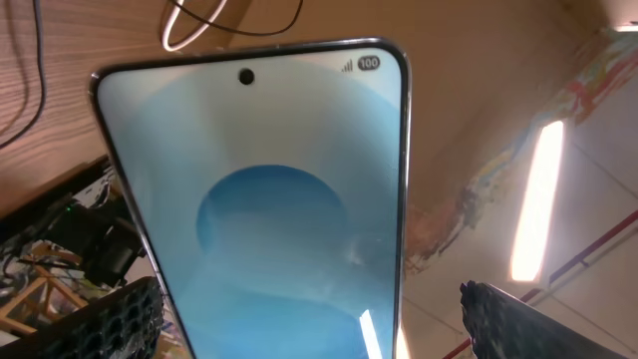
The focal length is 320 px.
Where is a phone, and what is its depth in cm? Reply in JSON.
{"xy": [255, 135], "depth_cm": 7.6}
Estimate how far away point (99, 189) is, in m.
0.538
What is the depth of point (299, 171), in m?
0.081
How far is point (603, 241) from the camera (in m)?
2.778
